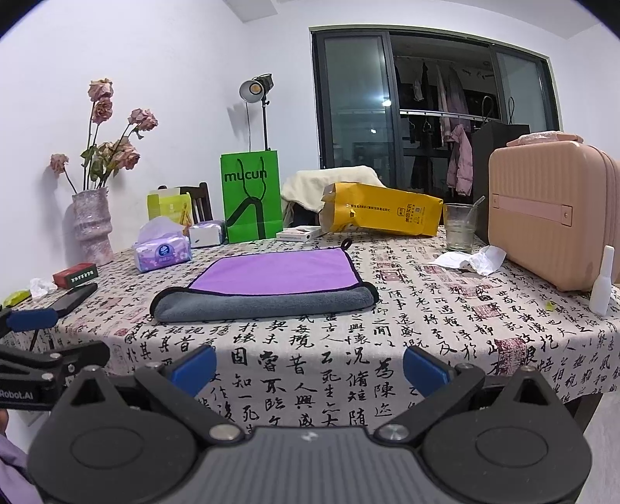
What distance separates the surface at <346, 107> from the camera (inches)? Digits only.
83.5

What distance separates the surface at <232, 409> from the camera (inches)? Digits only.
12.1

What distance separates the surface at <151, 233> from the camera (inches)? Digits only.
24.1

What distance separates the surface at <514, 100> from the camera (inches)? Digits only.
69.9

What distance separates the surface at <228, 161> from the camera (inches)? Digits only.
30.7

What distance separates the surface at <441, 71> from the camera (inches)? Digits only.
104.2

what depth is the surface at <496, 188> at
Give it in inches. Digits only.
19.6

